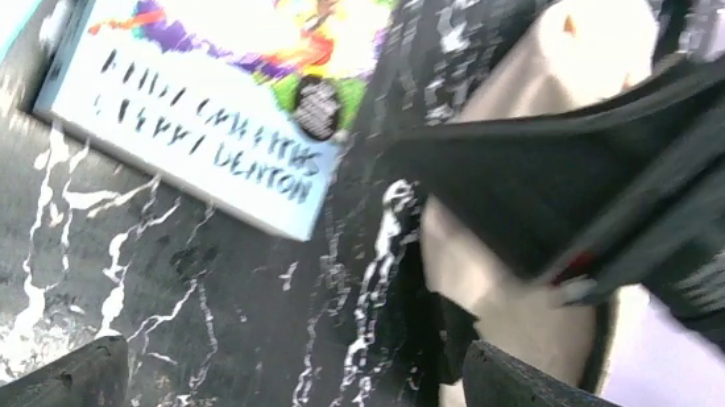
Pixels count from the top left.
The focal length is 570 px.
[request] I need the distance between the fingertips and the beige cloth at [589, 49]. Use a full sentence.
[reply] The beige cloth at [589, 49] is located 16.8 inches from the end effector's fingertips.
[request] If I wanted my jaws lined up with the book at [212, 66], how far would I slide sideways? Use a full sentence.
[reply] In the left-right direction, the book at [212, 66] is displaced from the claw by 1.3 inches to the left.
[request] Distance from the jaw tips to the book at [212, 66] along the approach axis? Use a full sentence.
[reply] Measured along the approach axis, the fingertips are short of the book at [212, 66] by 5.3 inches.
